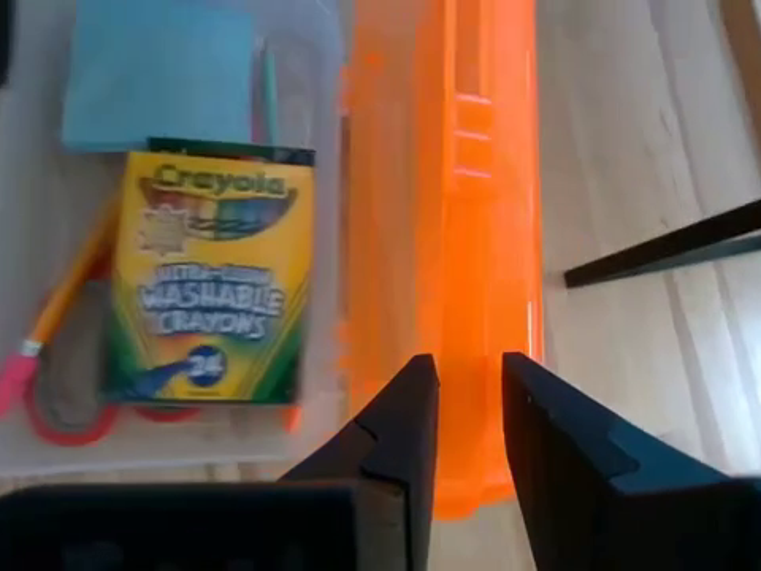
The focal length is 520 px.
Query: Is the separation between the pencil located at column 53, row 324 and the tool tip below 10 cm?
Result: Nope
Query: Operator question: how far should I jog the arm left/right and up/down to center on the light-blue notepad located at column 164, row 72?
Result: Move the gripper 11.6 cm to the left and 6.5 cm up.
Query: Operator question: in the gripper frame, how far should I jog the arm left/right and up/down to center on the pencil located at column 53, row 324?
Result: The sideways and vertical offset from the gripper's axis to the pencil located at column 53, row 324 is 16.8 cm to the left and 3.5 cm down.
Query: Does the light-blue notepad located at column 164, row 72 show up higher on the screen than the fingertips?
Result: Yep.
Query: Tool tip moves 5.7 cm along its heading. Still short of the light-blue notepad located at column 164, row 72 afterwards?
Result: Yep
